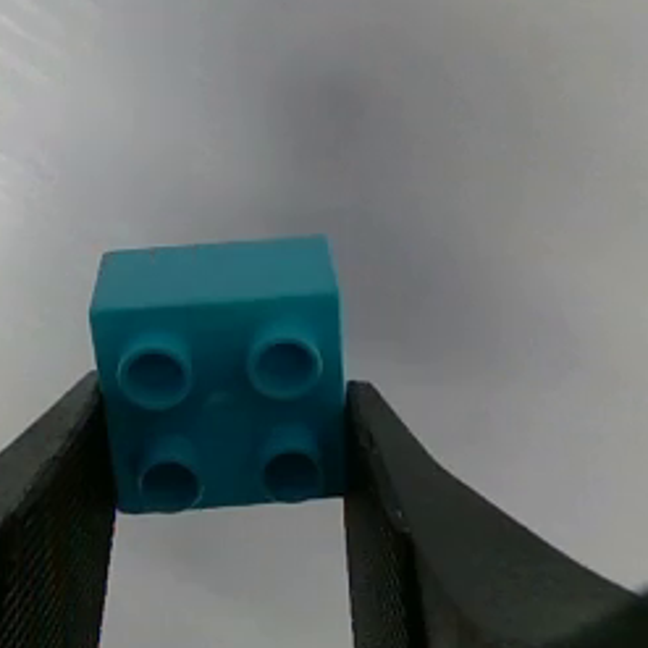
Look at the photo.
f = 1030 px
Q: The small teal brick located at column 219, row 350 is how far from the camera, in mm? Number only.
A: 124
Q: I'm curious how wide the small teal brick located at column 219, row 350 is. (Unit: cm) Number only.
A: 3.0
